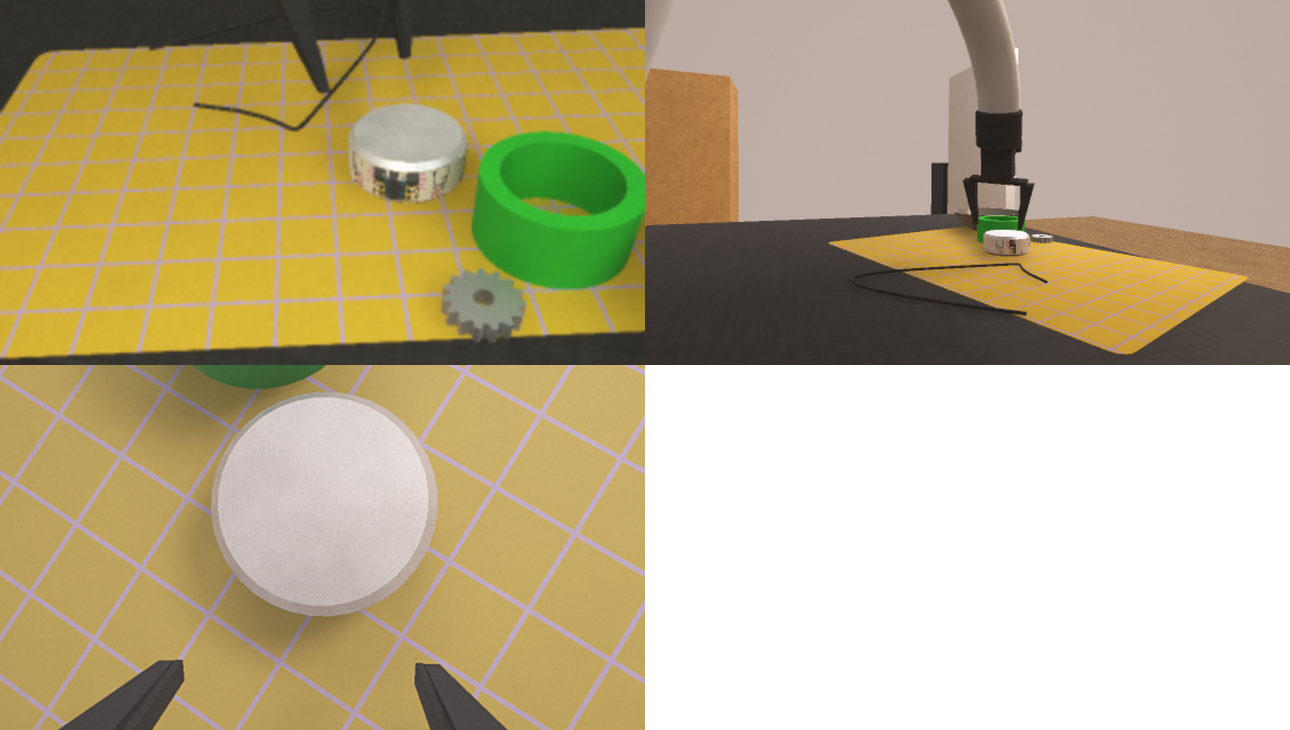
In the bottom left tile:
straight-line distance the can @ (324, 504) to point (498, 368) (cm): 10.7
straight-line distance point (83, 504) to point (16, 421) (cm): 5.5
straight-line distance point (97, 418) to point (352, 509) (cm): 13.7
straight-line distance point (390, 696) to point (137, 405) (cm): 17.7
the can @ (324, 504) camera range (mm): 148
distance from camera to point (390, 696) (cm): 17.4
